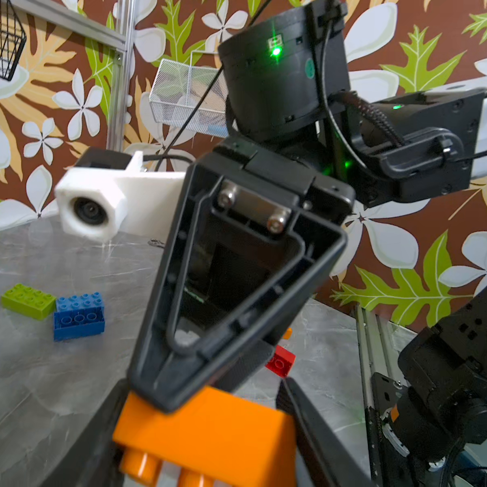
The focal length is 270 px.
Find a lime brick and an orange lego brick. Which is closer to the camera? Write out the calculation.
Lime brick: at (23, 300), depth ≈ 38.6 cm
Orange lego brick: at (228, 438), depth ≈ 7.1 cm
Comparison: 7.1 < 38.6
Answer: orange lego brick
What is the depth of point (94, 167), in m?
0.153
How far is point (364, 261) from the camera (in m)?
0.602
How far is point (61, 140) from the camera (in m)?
0.650
